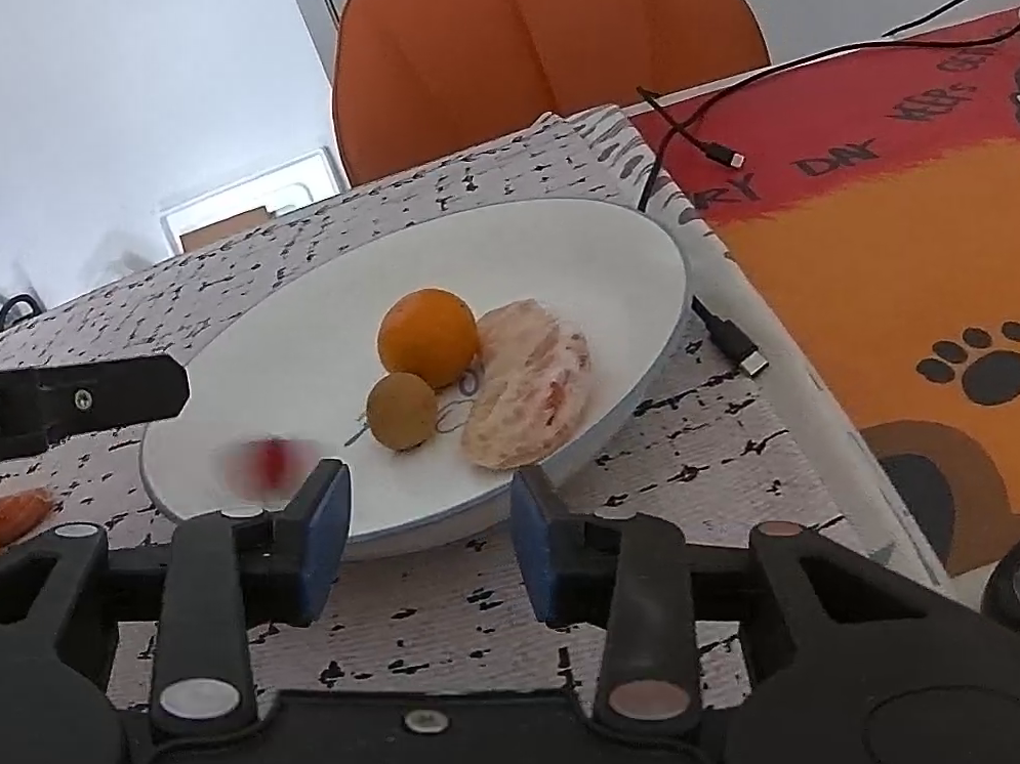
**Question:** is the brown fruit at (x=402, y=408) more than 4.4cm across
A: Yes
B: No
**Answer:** B

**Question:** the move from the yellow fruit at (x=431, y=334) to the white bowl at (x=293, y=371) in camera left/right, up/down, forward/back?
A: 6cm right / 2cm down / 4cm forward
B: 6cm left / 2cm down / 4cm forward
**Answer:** B

